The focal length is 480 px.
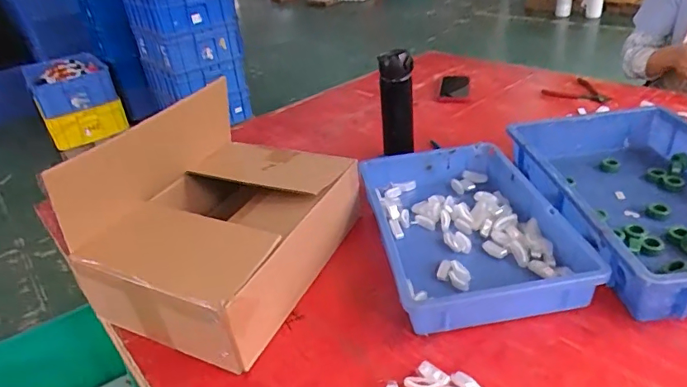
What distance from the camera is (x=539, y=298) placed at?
55.5 cm

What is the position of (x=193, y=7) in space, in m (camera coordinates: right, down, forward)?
(-0.764, -0.949, 2.440)

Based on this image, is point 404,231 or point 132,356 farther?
point 404,231

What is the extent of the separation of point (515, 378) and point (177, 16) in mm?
2242

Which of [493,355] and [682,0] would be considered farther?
[682,0]

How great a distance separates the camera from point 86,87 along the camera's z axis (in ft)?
8.449

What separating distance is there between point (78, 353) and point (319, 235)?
807mm

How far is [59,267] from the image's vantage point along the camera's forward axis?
1897 mm

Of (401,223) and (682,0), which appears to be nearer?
(401,223)

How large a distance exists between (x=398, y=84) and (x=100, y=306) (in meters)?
0.587

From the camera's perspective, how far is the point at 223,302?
0.502m

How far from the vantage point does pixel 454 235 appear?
711mm

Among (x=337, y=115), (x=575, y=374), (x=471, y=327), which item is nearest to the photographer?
(x=575, y=374)

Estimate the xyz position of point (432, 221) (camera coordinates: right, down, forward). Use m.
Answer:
(0.140, 0.044, 0.753)

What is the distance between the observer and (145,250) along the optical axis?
1.942ft

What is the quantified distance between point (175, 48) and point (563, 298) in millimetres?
2276

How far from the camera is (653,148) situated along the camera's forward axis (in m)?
0.871

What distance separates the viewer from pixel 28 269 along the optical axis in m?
1.945

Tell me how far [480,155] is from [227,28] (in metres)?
2.063

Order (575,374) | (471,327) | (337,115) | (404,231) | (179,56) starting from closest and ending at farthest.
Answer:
1. (575,374)
2. (471,327)
3. (404,231)
4. (337,115)
5. (179,56)

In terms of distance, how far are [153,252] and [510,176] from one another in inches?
21.33

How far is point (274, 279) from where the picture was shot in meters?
0.576

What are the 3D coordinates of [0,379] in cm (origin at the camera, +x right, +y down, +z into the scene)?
(-78.4, 42.4, 109.4)
